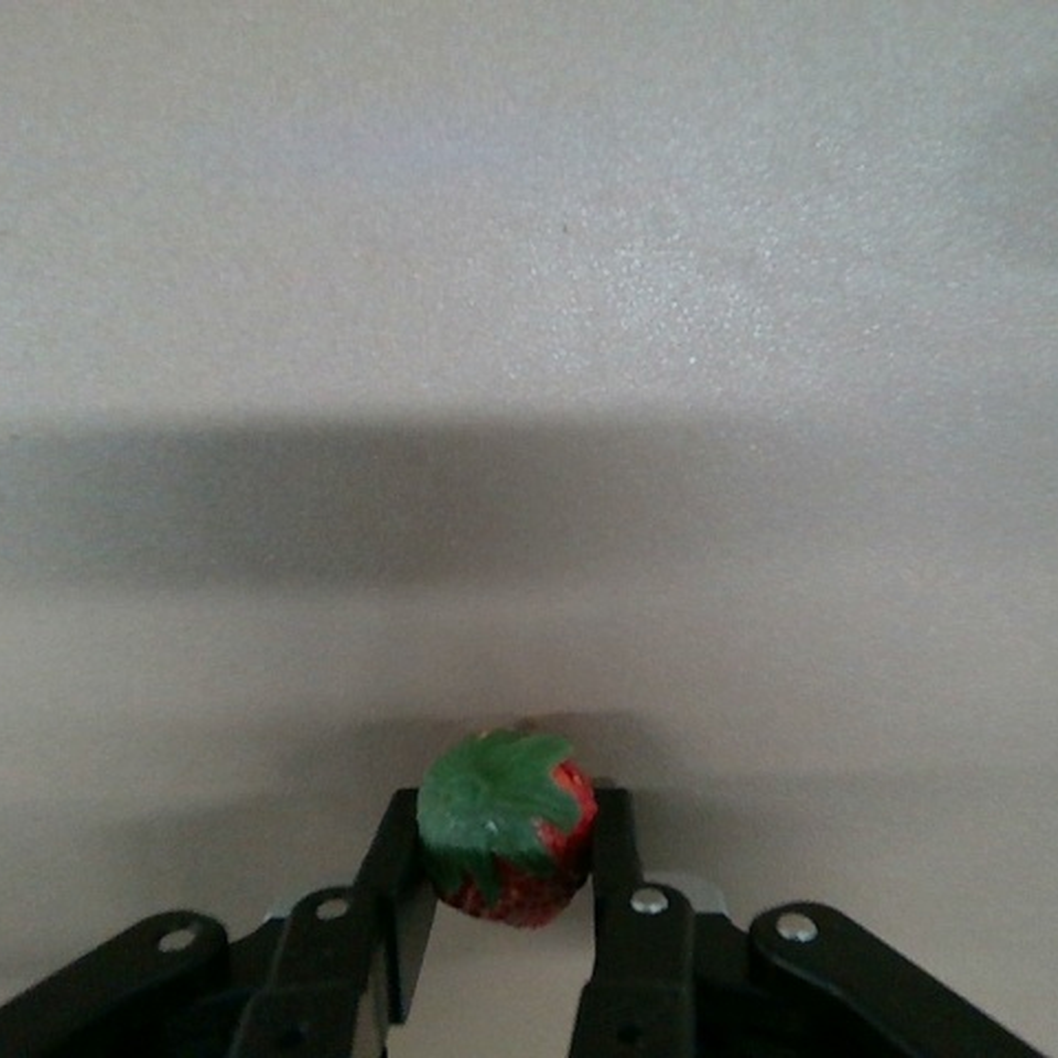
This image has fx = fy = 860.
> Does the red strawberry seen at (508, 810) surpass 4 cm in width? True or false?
false
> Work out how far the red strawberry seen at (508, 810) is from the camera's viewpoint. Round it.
approximately 14 cm
